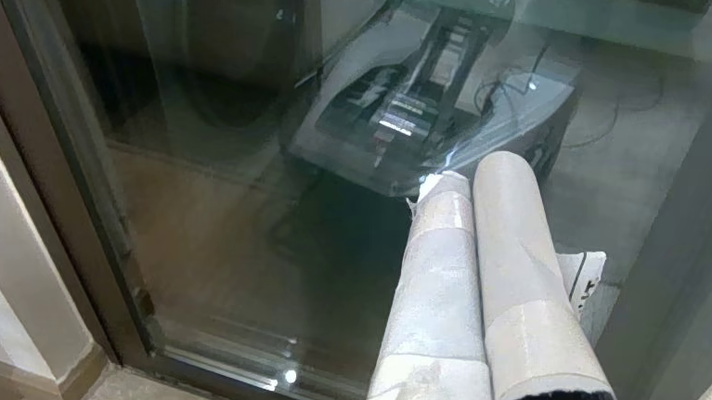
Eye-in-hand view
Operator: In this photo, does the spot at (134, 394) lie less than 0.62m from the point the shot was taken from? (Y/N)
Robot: N
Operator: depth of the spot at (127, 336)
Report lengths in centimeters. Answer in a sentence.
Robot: Measured from the camera, the spot at (127, 336) is 102.8cm away.
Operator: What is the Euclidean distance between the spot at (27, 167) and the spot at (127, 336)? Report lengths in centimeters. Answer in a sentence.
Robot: The 3D distance between the spot at (27, 167) and the spot at (127, 336) comes to 34.2cm.
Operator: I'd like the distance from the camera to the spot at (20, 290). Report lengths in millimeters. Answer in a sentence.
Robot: The camera is separated from the spot at (20, 290) by 903mm.
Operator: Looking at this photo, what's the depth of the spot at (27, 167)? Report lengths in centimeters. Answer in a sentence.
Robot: The range from the camera to the spot at (27, 167) is 82.2cm.
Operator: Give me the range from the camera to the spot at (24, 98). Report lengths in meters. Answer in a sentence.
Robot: From the lens, the spot at (24, 98) is about 0.726m away.
